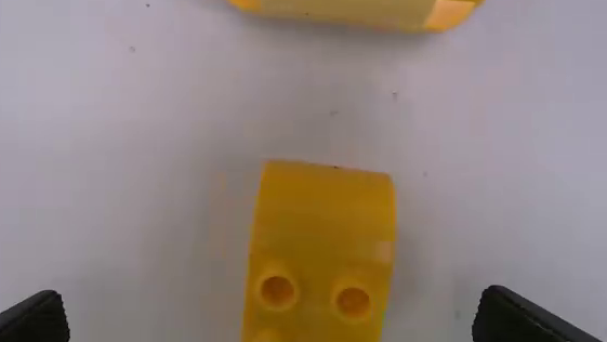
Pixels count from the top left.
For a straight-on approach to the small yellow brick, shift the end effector 10 millimeters right and 15 millimeters up.
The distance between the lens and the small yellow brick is 90 millimeters.
